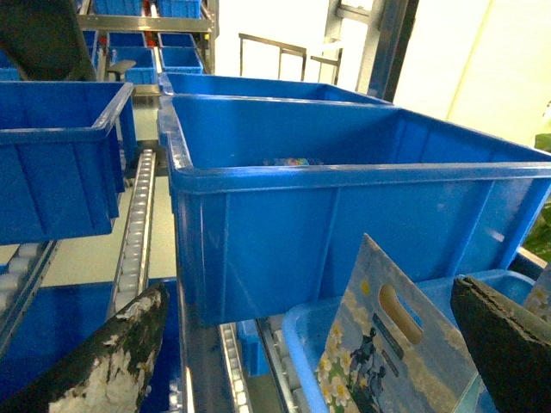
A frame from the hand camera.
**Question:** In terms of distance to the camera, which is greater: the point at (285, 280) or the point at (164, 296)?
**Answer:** The point at (285, 280).

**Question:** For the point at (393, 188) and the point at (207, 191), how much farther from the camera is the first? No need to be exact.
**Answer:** 7cm.

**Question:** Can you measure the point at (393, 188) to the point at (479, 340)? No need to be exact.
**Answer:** 25cm.

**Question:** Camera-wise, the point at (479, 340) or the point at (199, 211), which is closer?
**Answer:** The point at (479, 340).

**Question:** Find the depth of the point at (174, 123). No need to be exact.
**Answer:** 39cm.

